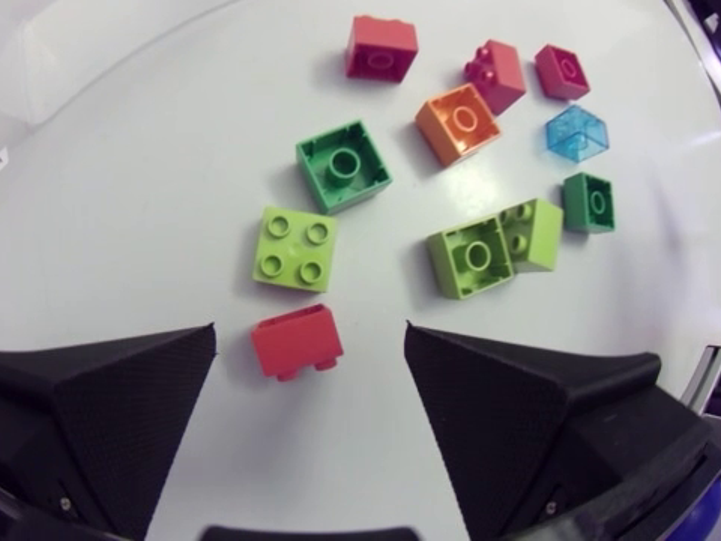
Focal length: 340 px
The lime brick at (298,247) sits 137 millimetres from the camera.
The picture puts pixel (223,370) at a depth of 149 millimetres.
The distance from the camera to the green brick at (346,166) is 150 millimetres.
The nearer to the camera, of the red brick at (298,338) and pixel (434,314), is the red brick at (298,338).
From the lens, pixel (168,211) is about 145 millimetres away.
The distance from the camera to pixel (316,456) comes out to 156 millimetres.
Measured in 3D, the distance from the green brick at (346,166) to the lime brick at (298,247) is 44 millimetres.
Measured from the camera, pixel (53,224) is 130 millimetres away.
